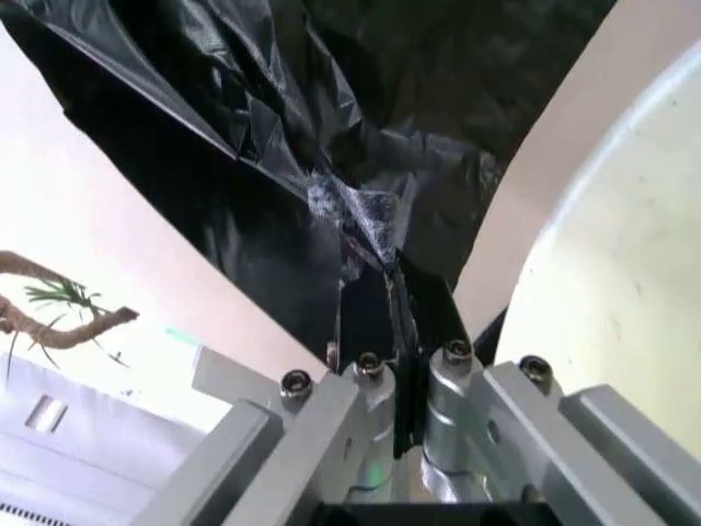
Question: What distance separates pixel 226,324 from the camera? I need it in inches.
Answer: That's 25.5 inches.

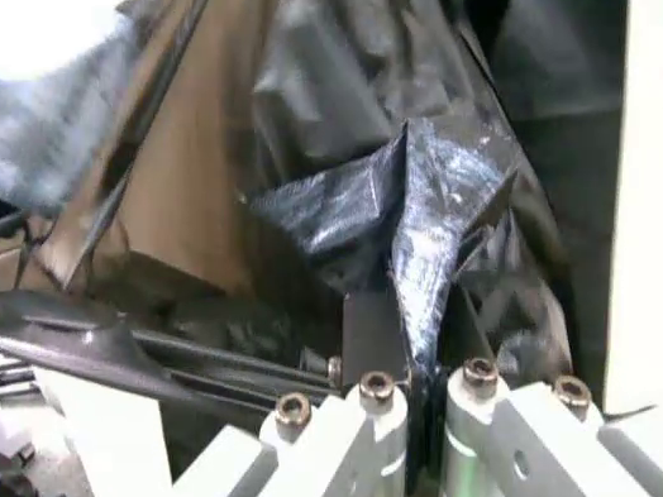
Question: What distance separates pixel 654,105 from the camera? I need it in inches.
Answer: That's 9.3 inches.

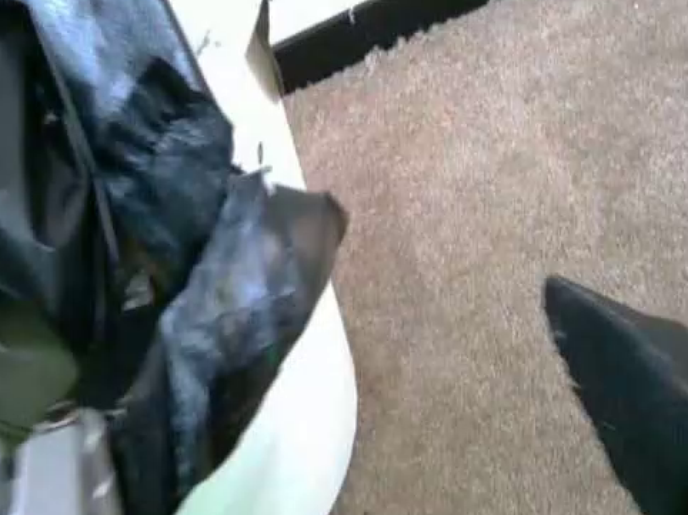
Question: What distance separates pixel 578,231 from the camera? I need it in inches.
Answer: That's 15.2 inches.

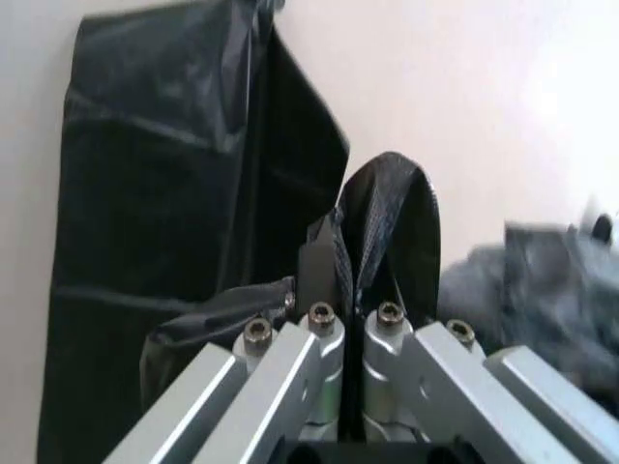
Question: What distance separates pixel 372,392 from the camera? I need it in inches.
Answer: That's 3.6 inches.

